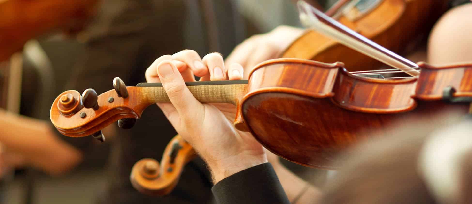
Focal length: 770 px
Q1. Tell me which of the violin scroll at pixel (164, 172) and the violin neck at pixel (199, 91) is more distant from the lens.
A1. The violin scroll.

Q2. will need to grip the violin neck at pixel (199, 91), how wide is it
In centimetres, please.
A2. About 2.3 cm.

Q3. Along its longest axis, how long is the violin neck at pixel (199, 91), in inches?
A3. About 4.8 in.

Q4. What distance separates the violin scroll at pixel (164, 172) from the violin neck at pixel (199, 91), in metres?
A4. About 0.231 m.

